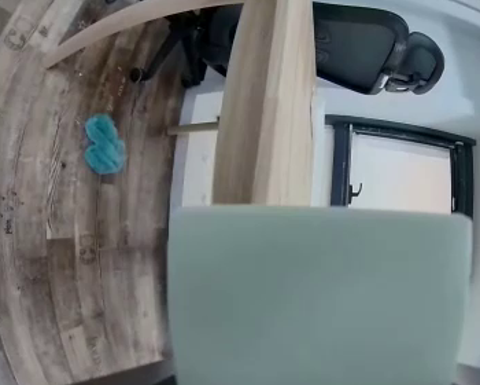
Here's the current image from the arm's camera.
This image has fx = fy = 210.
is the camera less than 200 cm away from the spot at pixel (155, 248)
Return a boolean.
True
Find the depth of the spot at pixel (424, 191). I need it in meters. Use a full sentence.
Along the camera's viewing axis, the spot at pixel (424, 191) is 0.936 m out.
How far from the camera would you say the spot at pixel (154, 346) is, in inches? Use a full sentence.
The range from the camera to the spot at pixel (154, 346) is 35.2 in.
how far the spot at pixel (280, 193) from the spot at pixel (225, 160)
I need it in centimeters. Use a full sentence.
The distance separating the spot at pixel (280, 193) and the spot at pixel (225, 160) is roughly 8.6 cm.
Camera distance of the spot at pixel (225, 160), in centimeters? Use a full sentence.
In camera coordinates, the spot at pixel (225, 160) has a depth of 25.6 cm.
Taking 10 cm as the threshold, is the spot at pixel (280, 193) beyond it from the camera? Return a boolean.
True
